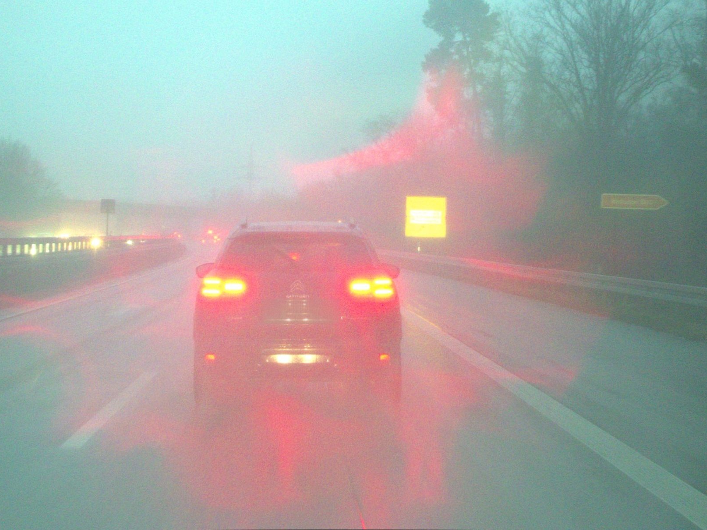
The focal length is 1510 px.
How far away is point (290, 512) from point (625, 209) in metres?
24.1

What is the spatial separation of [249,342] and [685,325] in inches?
951

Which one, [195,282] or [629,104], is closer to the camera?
[195,282]

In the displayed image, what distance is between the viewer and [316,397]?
11.9m

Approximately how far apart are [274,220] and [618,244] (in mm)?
23817

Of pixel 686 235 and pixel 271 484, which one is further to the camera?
pixel 686 235

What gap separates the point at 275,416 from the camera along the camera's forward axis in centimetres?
1177

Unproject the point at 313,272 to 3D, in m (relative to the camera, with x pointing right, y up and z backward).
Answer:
(-0.31, -0.06, -11.82)

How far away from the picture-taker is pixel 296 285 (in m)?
11.8

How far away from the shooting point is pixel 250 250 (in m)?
12.0

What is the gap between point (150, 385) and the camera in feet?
38.8

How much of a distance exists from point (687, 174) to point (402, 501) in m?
23.8

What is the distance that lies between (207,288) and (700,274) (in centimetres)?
2420

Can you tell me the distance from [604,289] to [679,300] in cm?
170

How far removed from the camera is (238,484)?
38.4 ft

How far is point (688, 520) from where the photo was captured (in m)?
8.41

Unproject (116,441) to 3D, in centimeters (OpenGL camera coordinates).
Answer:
(-180, -132, -1144)

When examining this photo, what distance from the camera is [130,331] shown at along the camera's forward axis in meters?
11.8

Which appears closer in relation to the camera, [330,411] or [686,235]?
[330,411]

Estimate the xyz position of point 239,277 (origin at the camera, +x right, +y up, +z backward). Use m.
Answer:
(-0.89, -0.10, -11.87)

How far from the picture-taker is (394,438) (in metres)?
11.8
